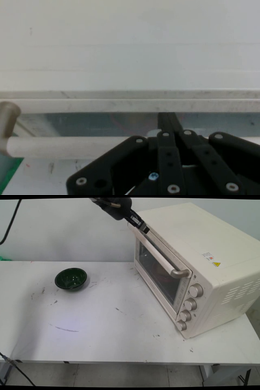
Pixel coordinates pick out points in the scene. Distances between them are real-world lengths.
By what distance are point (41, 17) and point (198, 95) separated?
18.9 cm

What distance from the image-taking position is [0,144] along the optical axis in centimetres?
22.9

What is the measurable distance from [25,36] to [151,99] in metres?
0.149

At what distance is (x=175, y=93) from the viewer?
232mm

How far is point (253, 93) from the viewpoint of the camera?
0.229 metres

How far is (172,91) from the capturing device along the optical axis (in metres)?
0.230

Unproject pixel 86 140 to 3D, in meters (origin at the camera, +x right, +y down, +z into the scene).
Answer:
(-0.041, 0.040, 0.227)

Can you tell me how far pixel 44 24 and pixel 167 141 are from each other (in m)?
0.203

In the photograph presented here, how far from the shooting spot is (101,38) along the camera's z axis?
26.0cm

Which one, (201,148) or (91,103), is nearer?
(201,148)

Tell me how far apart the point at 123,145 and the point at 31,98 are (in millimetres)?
141

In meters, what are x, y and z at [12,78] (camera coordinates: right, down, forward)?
(-0.113, -0.018, 0.239)

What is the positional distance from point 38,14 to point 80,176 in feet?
0.738

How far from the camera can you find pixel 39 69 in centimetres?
24.3

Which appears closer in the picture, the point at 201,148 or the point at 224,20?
the point at 201,148

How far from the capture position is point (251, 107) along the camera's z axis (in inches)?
9.51

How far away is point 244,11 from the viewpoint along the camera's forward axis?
0.272 metres

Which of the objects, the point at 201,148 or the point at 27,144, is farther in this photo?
the point at 27,144

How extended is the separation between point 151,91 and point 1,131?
0.145 meters

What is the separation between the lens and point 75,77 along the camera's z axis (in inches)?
9.35

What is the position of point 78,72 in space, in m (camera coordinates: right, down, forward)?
(-0.050, -0.025, 0.240)
